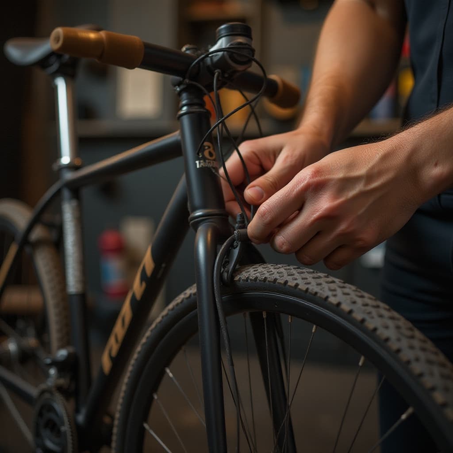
Is the down tube at x=138, y=305 more in the foreground than the bicycle handlebar at x=157, y=59?

no

distance camera the spot at x=401, y=289
I need it in millimetres. Roughly is fine.

Estimated at 1182 mm.

What's the range from the camera to the spot at x=151, y=55 (millimetres)? Roughly is fine.

1028 mm, roughly.

Depth reading at the cork handlebar grip at x=98, y=45 (millimetres)? Roughly is fine.

The camera is 992 mm from the cork handlebar grip at x=98, y=45.

If you measured straight from the cork handlebar grip at x=98, y=45 to the bicycle handlebar at x=157, y=59 with a ruler, what would you get (millimetres)? Roughly is fine.

Just about 85 mm.

I need to know which of the spot at x=437, y=147 and the spot at x=9, y=382 is farther from the camera.

I'd go with the spot at x=9, y=382.

Determine the distance from the down tube at x=138, y=305 to the spot at x=401, y=289. I need it in millimetres. Roughly is fine.

They're about 432 mm apart.

